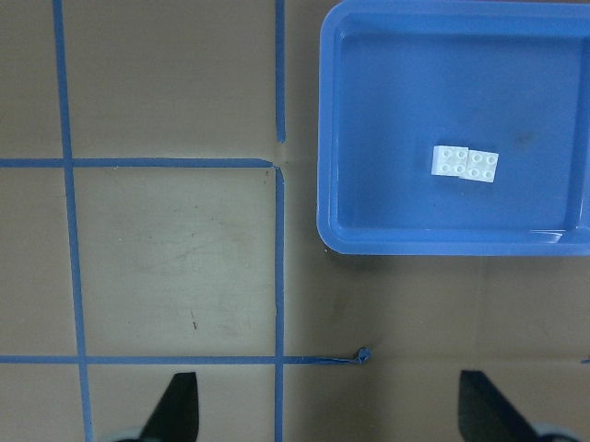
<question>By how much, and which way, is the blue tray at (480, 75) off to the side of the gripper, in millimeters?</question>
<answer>Probably 191 mm right.</answer>
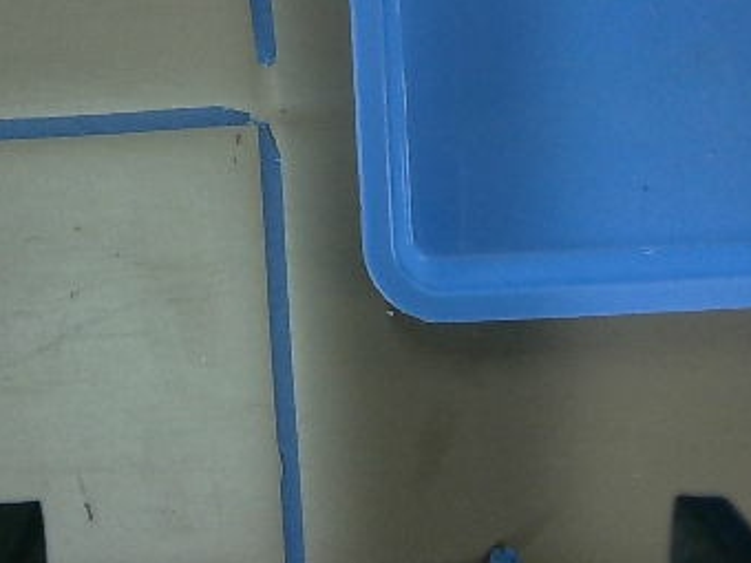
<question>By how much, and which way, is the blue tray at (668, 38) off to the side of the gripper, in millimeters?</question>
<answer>Probably 170 mm right.</answer>
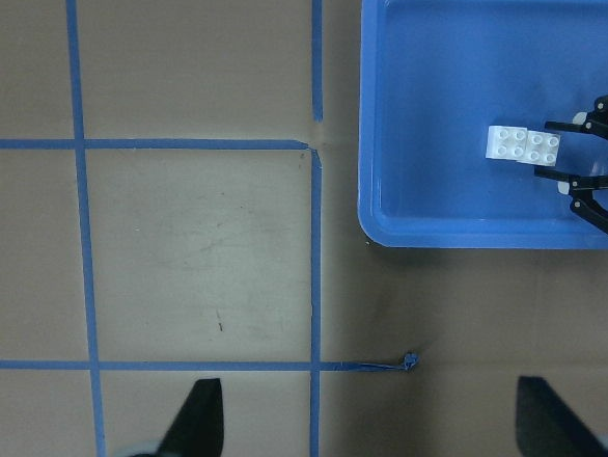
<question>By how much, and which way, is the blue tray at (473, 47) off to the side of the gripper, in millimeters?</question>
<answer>Probably 125 mm right.</answer>
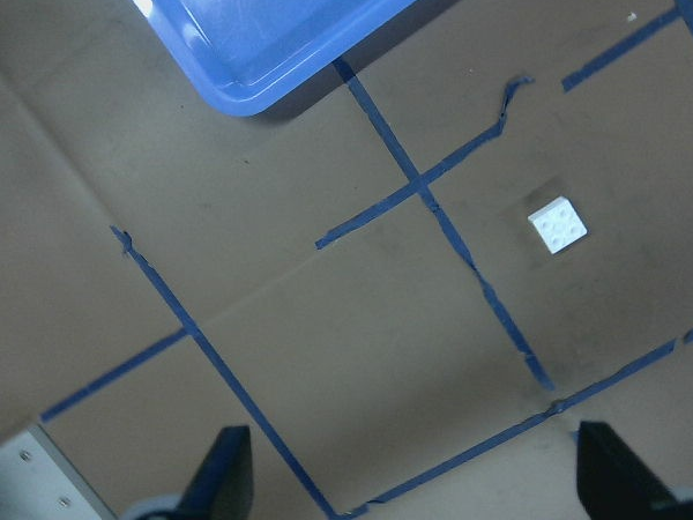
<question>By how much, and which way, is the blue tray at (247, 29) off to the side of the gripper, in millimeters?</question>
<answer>Probably 112 mm left.</answer>
